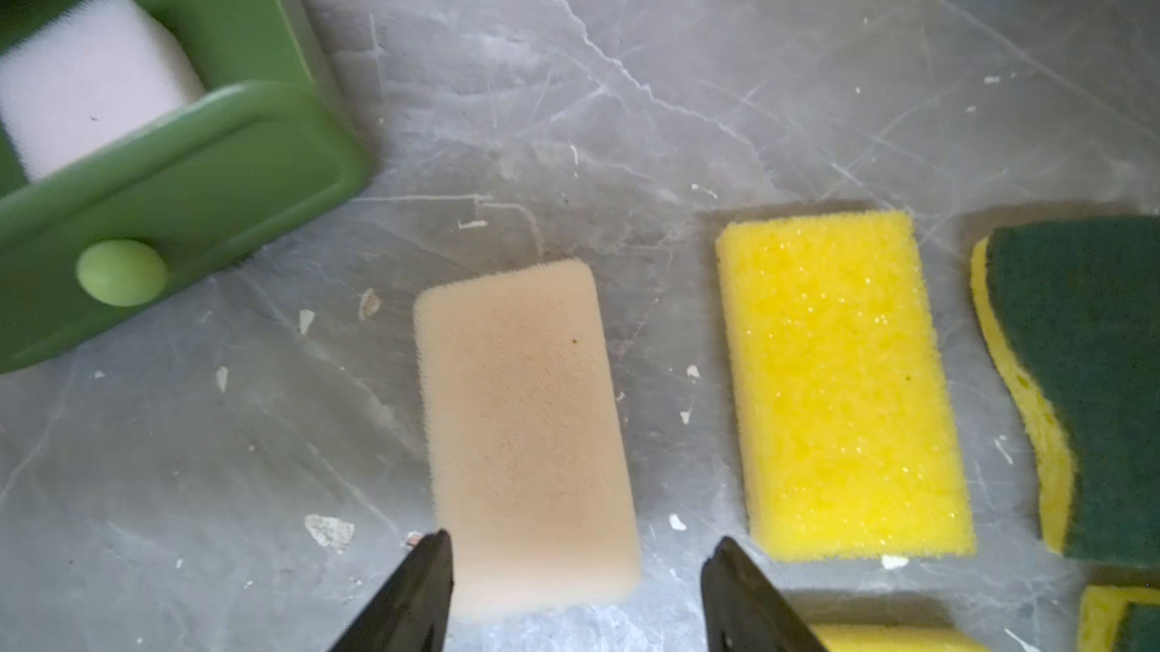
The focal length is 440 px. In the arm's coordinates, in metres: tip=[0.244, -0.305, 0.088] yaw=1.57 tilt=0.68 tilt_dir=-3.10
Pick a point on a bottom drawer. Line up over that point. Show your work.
Bottom drawer: pixel (162, 203)
Spot straight below the gripper: (575, 505)
Error right in the picture ≈ -0.150 m
Error up in the picture ≈ 0.101 m
Picture right, in the arm's axes = (cos(yaw), sin(yaw)) = (cos(1.57), sin(1.57)) = (0.001, 1.000)
Picture up, in the arm's axes = (-sin(yaw), cos(yaw)) = (-1.000, 0.001)
Move = error right × picture right + error up × picture up = -0.150 × (0.001, 1.000) + 0.101 × (-1.000, 0.001) = (-0.101, -0.150) m
Goal = tip + move = (0.244, -0.305) + (-0.101, -0.150) = (0.143, -0.455) m
Distance to move = √((-0.101)² + (-0.150)²) = 0.181 m
Lined up already (within 0.02 m)? 0.181 ≥ 0.02, so no
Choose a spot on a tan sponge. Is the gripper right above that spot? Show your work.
Tan sponge: pixel (523, 436)
Spot straight below the gripper: (575, 505)
Error right in the picture ≈ -0.018 m
Error up in the picture ≈ 0.022 m
Picture right, in the arm's axes = (cos(yaw), sin(yaw)) = (cos(1.57), sin(1.57)) = (0.001, 1.000)
Picture up, in the arm's axes = (-sin(yaw), cos(yaw)) = (-1.000, 0.001)
Move = error right × picture right + error up × picture up = -0.018 × (0.001, 1.000) + 0.022 × (-1.000, 0.001) = (-0.022, -0.018) m
Goal = tip + move = (0.244, -0.305) + (-0.022, -0.018) = (0.222, -0.323) m
Distance to move = √((-0.022)² + (-0.018)²) = 0.028 m
Lined up (within 0.02 m)? 0.028 ≥ 0.02, so no
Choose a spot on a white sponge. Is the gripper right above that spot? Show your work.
White sponge: pixel (86, 78)
Spot straight below the gripper: (575, 505)
Error right in the picture ≈ -0.208 m
Error up in the picture ≈ 0.163 m
Picture right, in the arm's axes = (cos(yaw), sin(yaw)) = (cos(1.57), sin(1.57)) = (0.001, 1.000)
Picture up, in the arm's axes = (-sin(yaw), cos(yaw)) = (-1.000, 0.001)
Move = error right × picture right + error up × picture up = -0.208 × (0.001, 1.000) + 0.163 × (-1.000, 0.001) = (-0.163, -0.208) m
Goal = tip + move = (0.244, -0.305) + (-0.163, -0.208) = (0.081, -0.513) m
Distance to move = √((-0.163)² + (-0.208)²) = 0.264 m
Lined up (within 0.02 m)? 0.264 ≥ 0.02, so no
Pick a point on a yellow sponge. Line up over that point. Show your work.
Yellow sponge: pixel (842, 380)
Spot straight below the gripper: (575, 505)
Error right in the picture ≈ 0.097 m
Error up in the picture ≈ 0.040 m
Picture right, in the arm's axes = (cos(yaw), sin(yaw)) = (cos(1.57), sin(1.57)) = (0.001, 1.000)
Picture up, in the arm's axes = (-sin(yaw), cos(yaw)) = (-1.000, 0.001)
Move = error right × picture right + error up × picture up = 0.097 × (0.001, 1.000) + 0.040 × (-1.000, 0.001) = (-0.040, 0.097) m
Goal = tip + move = (0.244, -0.305) + (-0.040, 0.097) = (0.204, -0.208) m
Distance to move = √((-0.040)² + 0.097²) = 0.105 m
Lined up already (within 0.02 m)? 0.105 ≥ 0.02, so no
